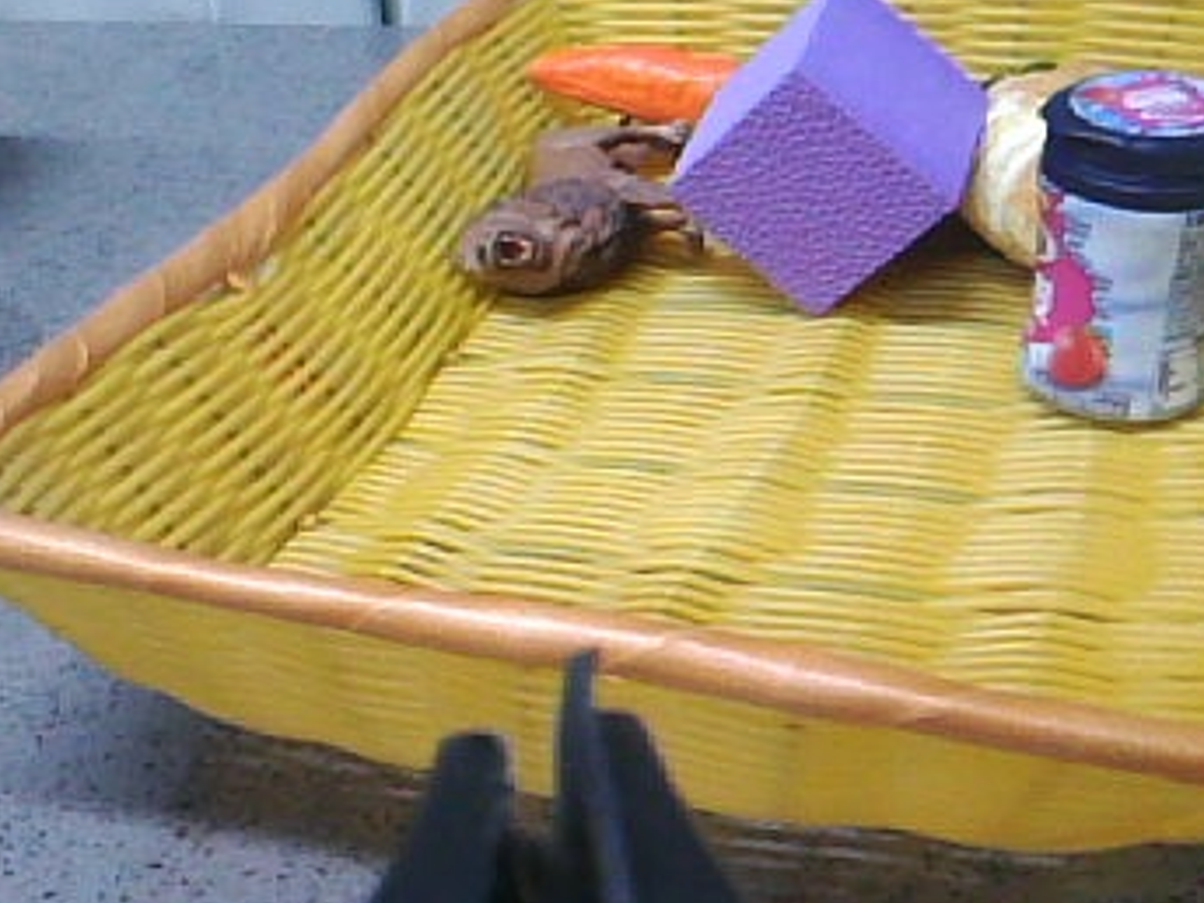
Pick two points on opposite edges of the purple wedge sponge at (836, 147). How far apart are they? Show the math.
Actual size ≈ 7.9 cm
Edges: (735, 249), (936, 49)
Apparent size = √((936 - 735)² + (249 - 49)²) = 284 px
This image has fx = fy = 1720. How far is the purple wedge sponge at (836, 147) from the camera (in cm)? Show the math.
Distance = focal length · actual size / apparent size = 1720 · 7.9 / 284 = 47.8 cm
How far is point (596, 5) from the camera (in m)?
0.605
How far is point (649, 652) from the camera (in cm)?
27.5
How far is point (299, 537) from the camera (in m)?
0.422
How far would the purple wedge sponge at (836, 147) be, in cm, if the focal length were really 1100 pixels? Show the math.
Distance = focal length · actual size / apparent size = 1100 · 7.9 / 284 = 30.6 cm
